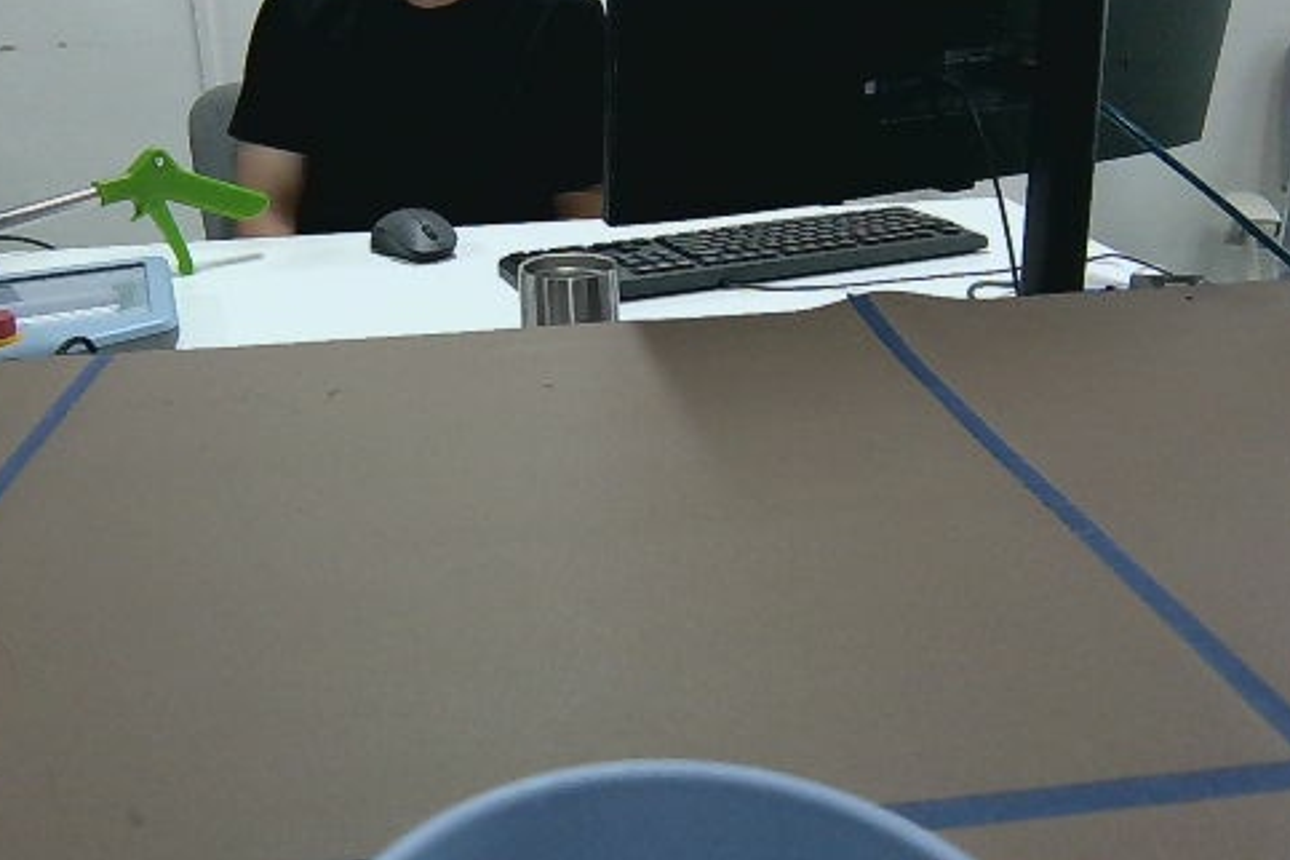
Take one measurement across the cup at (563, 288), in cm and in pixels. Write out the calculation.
True size ~ 5.6 cm
Edges: (519, 288), (618, 288)
Size in pixels = 618 - 519 = 99 px
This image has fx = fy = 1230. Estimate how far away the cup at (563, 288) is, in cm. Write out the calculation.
Depth = focal length * true size / size in pixels = 1230 * 5.6 / 99 = 69.6 cm
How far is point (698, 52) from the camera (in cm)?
70.2
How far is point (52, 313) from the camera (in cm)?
95.8
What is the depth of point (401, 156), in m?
1.401
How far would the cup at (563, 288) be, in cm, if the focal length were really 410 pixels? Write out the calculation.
Depth = focal length * true size / size in pixels = 410 * 5.6 / 99 = 23.2 cm
